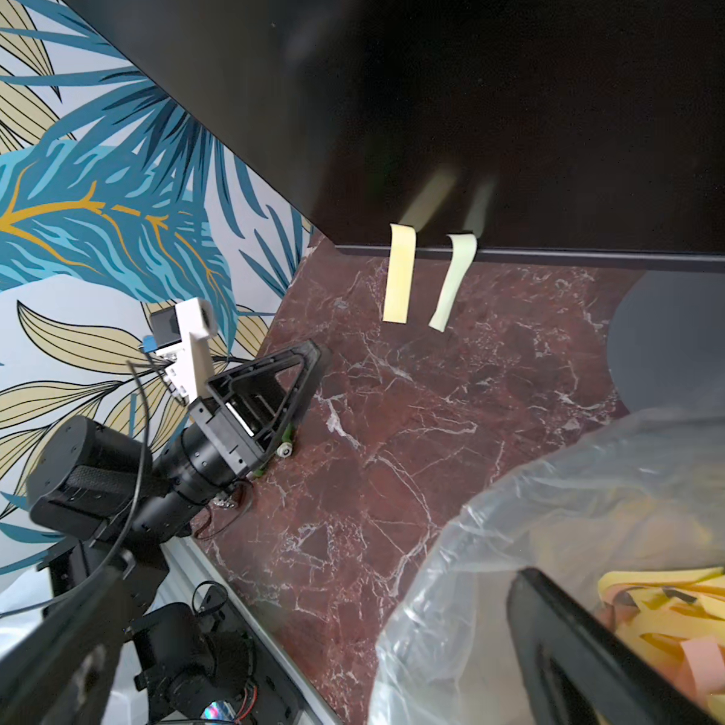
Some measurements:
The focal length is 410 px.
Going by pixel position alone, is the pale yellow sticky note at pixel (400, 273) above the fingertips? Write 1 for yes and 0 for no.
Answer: 1
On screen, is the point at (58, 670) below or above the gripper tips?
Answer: below
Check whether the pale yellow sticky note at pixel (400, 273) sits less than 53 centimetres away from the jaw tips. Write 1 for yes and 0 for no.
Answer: 1
